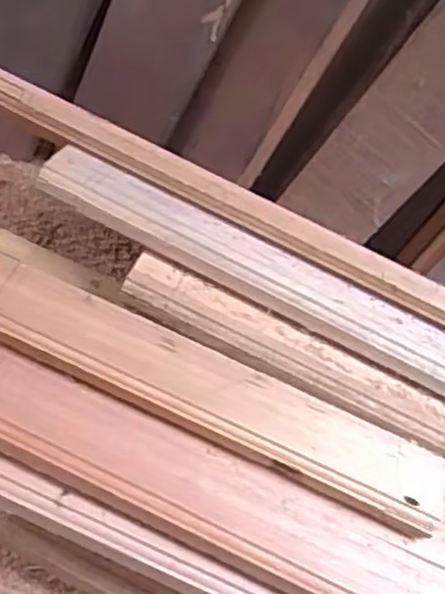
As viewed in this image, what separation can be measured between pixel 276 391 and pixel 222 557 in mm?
173

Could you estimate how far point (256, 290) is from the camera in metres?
0.741

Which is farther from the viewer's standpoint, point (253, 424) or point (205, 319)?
point (205, 319)

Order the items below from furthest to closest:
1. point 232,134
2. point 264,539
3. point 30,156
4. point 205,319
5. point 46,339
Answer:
point 30,156 > point 232,134 > point 205,319 > point 46,339 > point 264,539

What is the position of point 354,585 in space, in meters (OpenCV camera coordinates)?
(0.107, 0.237, 0.579)

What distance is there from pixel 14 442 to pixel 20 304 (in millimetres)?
144

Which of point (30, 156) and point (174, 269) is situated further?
point (30, 156)

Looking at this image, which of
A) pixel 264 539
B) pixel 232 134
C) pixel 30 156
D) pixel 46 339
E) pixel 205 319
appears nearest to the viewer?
pixel 264 539

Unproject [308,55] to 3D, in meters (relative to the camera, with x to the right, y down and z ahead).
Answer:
(0.083, -0.240, 0.721)

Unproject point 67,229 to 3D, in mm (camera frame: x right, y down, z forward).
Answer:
(-201, -87, 893)

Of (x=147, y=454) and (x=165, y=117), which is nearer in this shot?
(x=147, y=454)

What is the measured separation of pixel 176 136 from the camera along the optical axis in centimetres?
83.1

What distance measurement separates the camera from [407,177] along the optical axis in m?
0.763

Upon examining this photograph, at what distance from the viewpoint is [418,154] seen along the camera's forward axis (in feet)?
2.442

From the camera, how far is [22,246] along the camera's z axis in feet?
2.583

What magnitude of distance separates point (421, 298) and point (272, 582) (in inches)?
13.33

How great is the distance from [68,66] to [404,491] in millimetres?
616

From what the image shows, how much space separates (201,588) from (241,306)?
0.928 feet

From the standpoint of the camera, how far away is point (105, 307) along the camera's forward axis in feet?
2.241

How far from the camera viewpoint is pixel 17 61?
2.854 feet

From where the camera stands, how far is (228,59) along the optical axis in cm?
77.2

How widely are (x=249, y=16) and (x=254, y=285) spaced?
276 mm

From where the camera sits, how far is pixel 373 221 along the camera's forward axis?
2.628 feet
